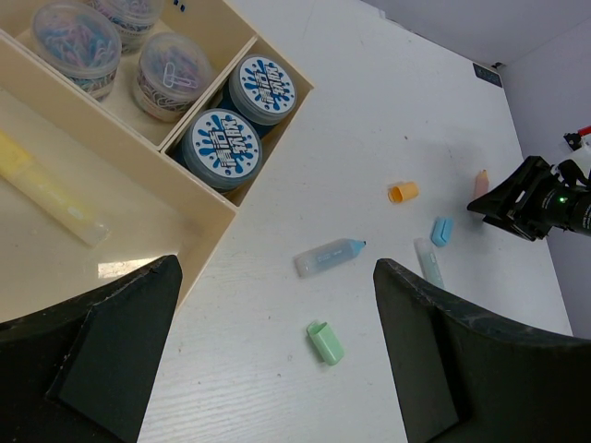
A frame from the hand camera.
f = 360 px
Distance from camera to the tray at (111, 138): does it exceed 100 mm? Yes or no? yes
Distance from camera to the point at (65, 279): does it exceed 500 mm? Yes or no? no
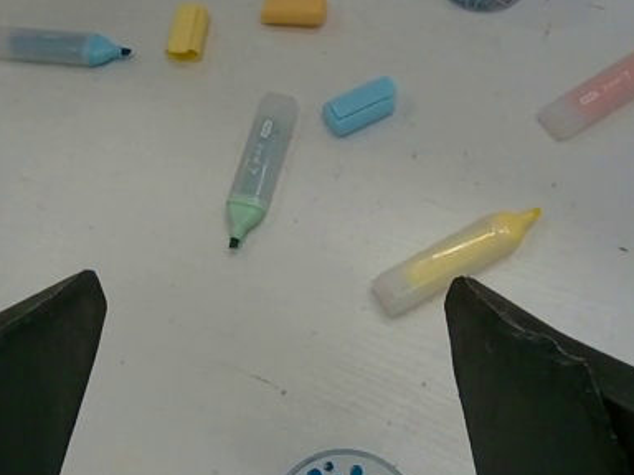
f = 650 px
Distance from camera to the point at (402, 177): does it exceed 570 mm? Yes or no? no
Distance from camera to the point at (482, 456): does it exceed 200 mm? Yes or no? no
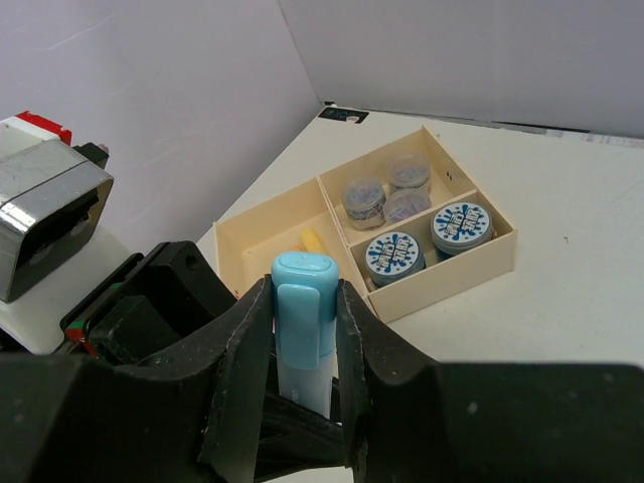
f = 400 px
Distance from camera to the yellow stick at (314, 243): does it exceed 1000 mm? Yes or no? no
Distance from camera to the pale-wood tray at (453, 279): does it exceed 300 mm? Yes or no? yes
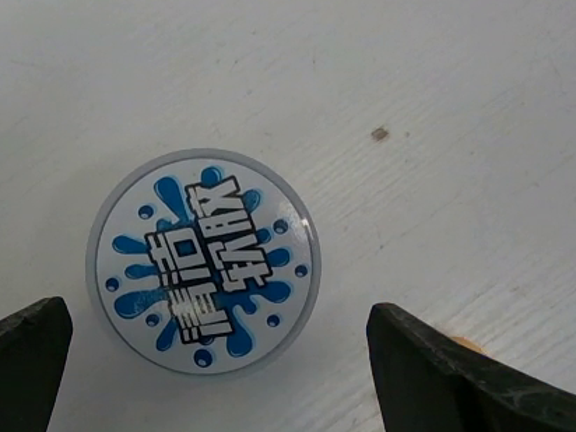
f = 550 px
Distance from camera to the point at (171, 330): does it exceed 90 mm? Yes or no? yes
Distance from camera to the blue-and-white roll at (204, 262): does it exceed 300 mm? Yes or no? no
